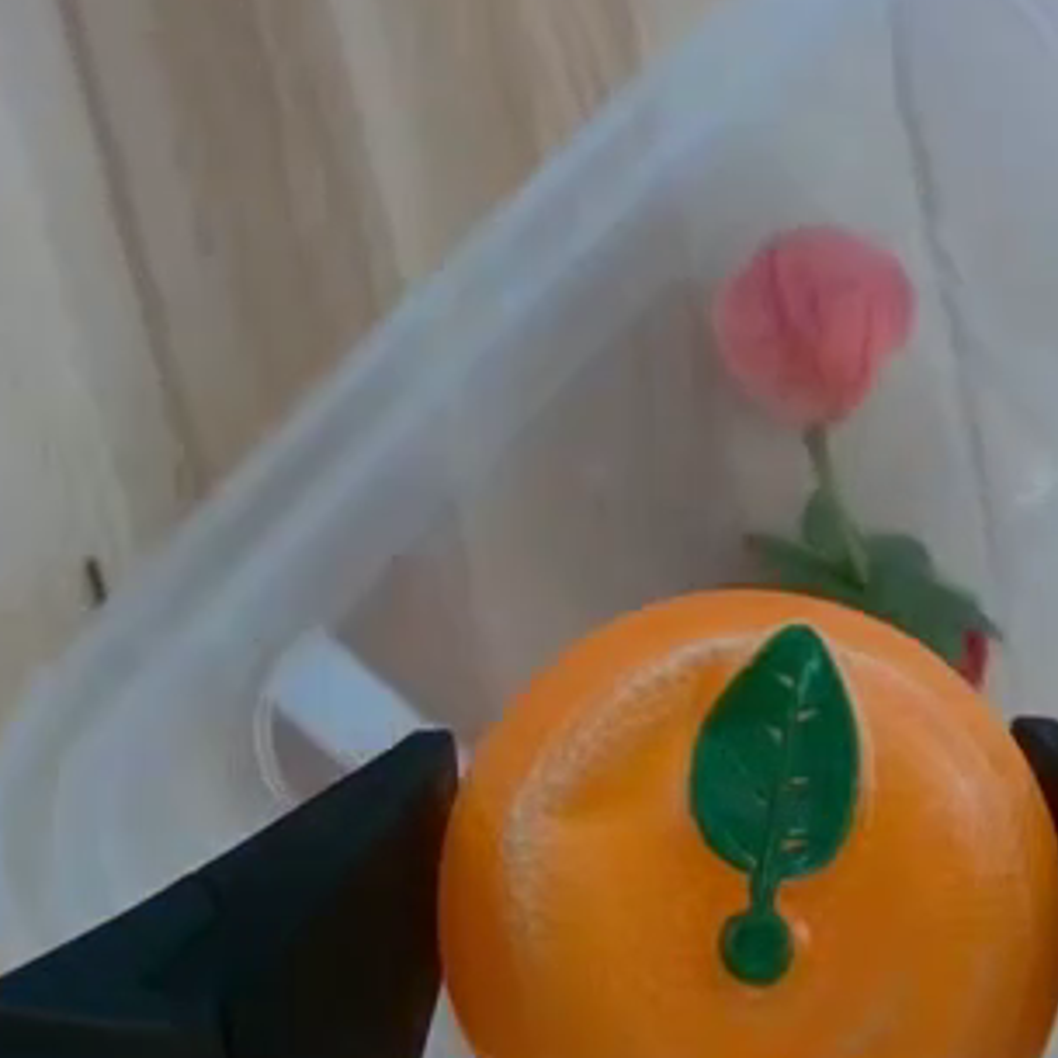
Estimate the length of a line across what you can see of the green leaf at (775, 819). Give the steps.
Actual size ≈ 2.4 cm
Endpoints: (775, 636), (775, 979)
Apparent size = 979 − 636 = 343 px
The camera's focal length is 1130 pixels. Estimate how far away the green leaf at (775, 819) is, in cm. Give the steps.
Depth = focal length × actual size ÷ apparent size = 1130 × 2.4 ÷ 343 = 7.9 cm
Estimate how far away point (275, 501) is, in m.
0.15
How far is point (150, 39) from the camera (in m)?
0.15
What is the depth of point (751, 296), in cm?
16.3
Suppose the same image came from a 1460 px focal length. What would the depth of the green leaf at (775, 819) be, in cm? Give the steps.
Depth = focal length × actual size ÷ apparent size = 1460 × 2.4 ÷ 343 = 10.2 cm
